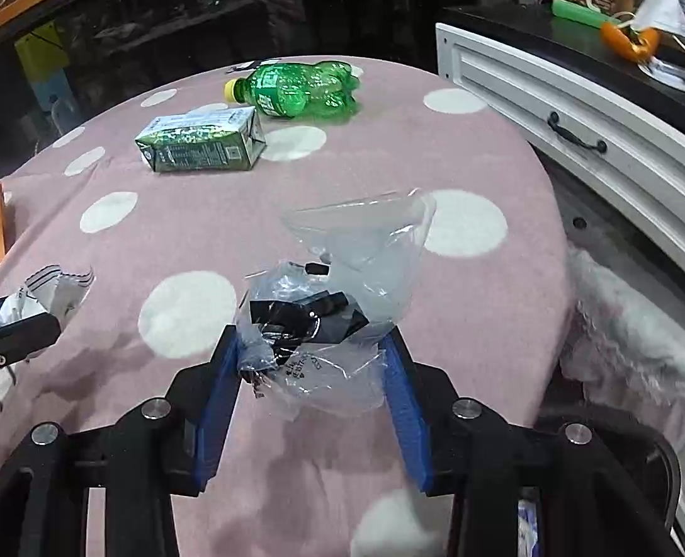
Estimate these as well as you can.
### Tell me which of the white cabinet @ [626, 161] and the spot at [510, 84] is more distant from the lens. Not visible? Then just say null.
The spot at [510, 84].

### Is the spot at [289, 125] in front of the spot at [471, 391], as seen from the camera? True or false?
False.

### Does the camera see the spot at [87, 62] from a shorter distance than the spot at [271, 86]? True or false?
False.

